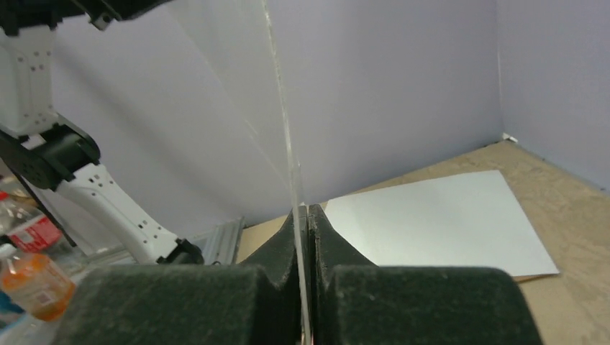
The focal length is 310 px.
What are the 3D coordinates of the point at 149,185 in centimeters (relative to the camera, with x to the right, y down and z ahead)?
(-42.2, 2.1, 81.5)

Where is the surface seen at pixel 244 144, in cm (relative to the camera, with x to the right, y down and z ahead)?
(-16.5, -8.2, 78.2)

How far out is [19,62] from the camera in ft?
1.228

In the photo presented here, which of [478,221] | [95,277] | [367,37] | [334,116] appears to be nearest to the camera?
[95,277]

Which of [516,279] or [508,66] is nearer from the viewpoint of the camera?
[516,279]

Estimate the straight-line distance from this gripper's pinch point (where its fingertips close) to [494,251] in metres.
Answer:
0.469

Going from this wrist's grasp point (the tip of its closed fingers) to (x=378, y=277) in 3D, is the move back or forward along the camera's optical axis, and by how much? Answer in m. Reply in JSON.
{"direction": "back", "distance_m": 0.116}

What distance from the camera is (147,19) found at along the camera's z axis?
0.647 meters

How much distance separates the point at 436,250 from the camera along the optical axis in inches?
21.30

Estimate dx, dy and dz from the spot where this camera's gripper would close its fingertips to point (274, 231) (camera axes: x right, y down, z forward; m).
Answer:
(-0.089, 0.117, 0.626)

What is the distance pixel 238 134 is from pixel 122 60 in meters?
0.294

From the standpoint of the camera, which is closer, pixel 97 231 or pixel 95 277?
pixel 95 277

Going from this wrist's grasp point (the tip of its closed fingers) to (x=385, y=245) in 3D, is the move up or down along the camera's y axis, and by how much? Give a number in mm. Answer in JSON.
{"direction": "down", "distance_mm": 114}

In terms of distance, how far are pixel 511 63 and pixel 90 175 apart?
0.864 m

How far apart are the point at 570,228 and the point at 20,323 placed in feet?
3.728

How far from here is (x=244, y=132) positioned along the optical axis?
0.768 meters

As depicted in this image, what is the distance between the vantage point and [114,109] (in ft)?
2.367

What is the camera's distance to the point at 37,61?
39.2 centimetres

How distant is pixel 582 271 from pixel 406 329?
21.58 inches

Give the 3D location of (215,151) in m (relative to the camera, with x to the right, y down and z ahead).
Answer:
(-0.240, -0.066, 0.784)

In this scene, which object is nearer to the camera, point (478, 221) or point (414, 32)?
point (478, 221)

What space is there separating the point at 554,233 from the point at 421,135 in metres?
0.383

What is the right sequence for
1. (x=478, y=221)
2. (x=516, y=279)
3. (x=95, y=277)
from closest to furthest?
(x=95, y=277) < (x=516, y=279) < (x=478, y=221)

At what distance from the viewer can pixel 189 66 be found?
27.32 inches

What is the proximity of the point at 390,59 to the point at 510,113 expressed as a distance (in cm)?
32.7

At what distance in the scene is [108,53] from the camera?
66.8 centimetres

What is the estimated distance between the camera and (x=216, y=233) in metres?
0.846
